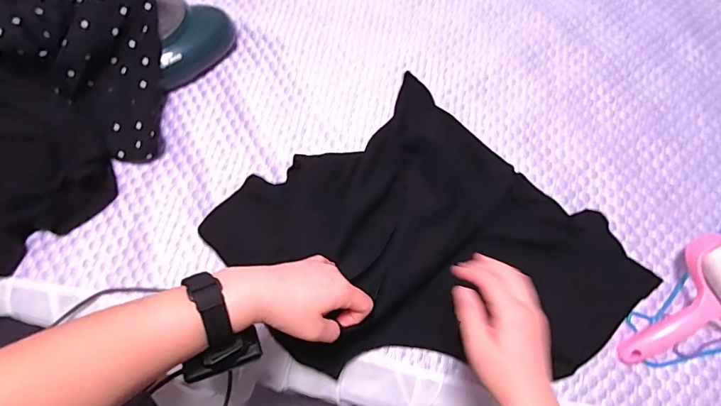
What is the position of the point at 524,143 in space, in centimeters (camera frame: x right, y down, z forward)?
(25.1, -9.1, 66.2)

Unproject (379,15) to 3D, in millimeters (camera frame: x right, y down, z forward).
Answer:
(32, -322, 749)

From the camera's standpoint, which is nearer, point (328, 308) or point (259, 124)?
point (328, 308)

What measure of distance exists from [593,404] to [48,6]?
0.847 metres

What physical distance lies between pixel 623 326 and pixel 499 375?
11.38 inches

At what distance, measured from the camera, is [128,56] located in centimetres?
60.7

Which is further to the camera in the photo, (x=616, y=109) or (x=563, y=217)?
(x=616, y=109)

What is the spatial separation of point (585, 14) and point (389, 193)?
1.691ft

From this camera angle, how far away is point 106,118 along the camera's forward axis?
60.1cm

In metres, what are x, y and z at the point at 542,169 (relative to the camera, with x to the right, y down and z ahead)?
(0.270, -0.050, 0.644)

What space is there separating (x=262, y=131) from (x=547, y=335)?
1.540ft

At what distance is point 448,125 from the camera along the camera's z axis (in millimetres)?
651

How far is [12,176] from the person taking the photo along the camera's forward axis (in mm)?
562

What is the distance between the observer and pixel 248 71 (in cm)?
69.7

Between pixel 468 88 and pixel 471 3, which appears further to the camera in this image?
pixel 471 3

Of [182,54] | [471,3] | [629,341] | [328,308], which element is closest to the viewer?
[328,308]

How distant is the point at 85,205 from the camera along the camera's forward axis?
0.593 m

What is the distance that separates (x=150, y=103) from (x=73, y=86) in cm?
9.9

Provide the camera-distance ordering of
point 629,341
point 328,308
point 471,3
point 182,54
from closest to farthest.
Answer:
1. point 328,308
2. point 629,341
3. point 182,54
4. point 471,3

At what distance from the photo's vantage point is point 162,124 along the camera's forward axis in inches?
25.92

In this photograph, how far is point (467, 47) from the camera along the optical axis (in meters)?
0.729

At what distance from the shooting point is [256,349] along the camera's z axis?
40.5 cm

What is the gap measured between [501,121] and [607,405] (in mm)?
411
